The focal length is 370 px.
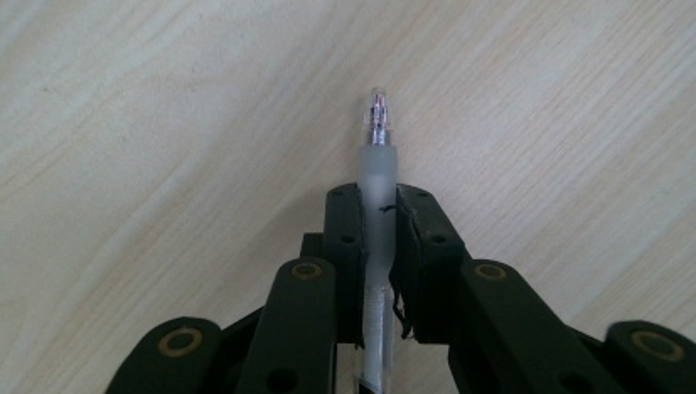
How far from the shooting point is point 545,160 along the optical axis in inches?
4.41

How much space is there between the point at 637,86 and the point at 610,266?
0.06 m

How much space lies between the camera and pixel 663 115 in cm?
11.1

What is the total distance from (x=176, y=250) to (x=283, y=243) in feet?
0.11

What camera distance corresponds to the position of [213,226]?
11.3cm

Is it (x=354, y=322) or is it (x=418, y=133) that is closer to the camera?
(x=354, y=322)

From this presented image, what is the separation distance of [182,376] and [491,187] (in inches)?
3.77

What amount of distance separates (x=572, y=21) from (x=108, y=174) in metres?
0.15

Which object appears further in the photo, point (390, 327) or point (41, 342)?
point (41, 342)

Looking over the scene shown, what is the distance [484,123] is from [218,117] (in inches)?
3.18

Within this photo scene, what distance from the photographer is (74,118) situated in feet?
0.36

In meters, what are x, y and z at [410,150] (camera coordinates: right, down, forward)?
(0.019, -0.014, 0.111)

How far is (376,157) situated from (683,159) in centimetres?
9.9

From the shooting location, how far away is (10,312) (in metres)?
0.11

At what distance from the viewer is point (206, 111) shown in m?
0.11

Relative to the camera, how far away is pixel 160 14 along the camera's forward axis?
0.352ft

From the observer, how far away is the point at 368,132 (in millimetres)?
97

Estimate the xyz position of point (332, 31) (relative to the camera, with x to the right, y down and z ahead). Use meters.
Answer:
(-0.005, -0.049, 0.108)

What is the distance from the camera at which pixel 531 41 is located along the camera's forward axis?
109mm

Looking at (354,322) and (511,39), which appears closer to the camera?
(354,322)

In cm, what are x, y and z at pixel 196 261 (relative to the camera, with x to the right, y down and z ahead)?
(-4.8, 2.0, 11.4)
